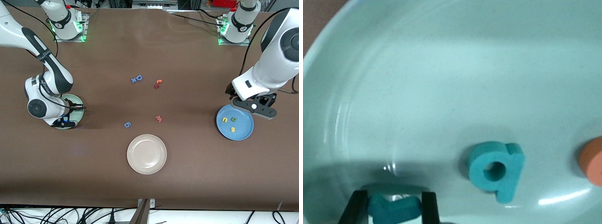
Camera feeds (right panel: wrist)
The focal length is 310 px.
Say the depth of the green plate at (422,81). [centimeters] The z-distance from the camera to the green plate at (422,81) is 12.9 cm.
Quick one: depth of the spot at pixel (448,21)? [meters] The estimated depth of the spot at pixel (448,21) from the camera is 0.117 m.
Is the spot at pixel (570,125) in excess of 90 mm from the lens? yep
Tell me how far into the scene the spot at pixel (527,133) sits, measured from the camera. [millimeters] From the lens, the spot at pixel (527,133) is about 147 mm away.
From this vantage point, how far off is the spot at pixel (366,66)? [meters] The spot at pixel (366,66) sits 0.121 m from the camera.
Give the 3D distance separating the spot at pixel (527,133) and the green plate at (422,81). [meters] The green plate at (422,81) lies at a distance from the spot at pixel (527,133) of about 0.055 m.
